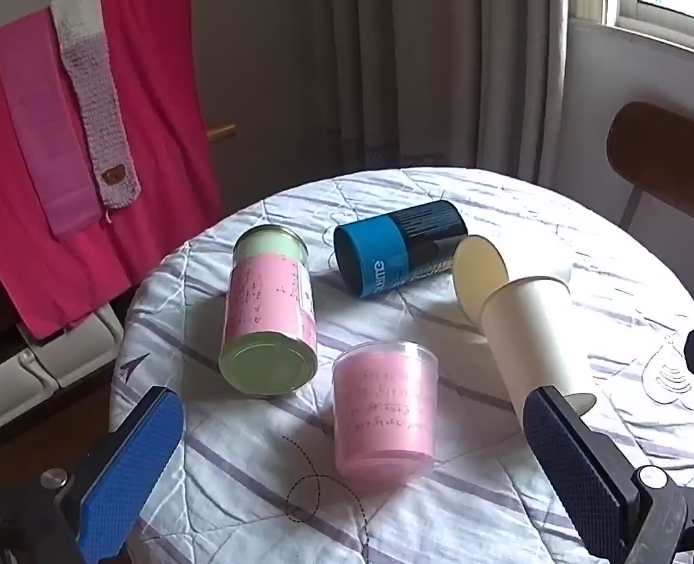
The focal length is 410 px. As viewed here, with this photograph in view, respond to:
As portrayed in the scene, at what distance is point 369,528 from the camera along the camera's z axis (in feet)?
0.67

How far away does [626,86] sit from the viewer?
0.67 meters

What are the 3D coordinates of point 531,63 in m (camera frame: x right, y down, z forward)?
(0.396, -0.467, 0.729)

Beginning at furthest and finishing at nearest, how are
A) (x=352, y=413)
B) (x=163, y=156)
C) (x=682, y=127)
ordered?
(x=163, y=156) > (x=682, y=127) > (x=352, y=413)

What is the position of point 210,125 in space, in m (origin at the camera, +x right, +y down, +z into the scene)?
(-0.385, -0.439, 1.057)

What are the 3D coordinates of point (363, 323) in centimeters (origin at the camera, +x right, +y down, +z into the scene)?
(1.3, 3.4, 33.7)

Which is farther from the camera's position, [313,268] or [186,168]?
[186,168]

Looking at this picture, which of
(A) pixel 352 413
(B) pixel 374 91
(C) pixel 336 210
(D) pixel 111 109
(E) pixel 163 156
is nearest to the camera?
(A) pixel 352 413

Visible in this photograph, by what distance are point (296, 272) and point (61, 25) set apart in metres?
0.92

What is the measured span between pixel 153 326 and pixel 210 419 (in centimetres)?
12.6

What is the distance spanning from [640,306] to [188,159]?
3.442 feet

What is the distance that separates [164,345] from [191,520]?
0.16 m

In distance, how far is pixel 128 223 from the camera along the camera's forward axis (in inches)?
37.92

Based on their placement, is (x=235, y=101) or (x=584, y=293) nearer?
(x=584, y=293)

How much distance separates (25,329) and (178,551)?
104.8 centimetres

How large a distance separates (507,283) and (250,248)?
200 mm

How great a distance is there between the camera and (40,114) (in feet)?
2.34

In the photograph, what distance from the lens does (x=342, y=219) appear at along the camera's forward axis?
0.47 m

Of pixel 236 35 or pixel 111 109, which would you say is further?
pixel 236 35

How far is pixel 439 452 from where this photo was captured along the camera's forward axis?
242 millimetres

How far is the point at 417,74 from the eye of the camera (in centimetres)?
102.2

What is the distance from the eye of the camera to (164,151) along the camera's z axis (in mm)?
955

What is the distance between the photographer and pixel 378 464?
0.650 ft
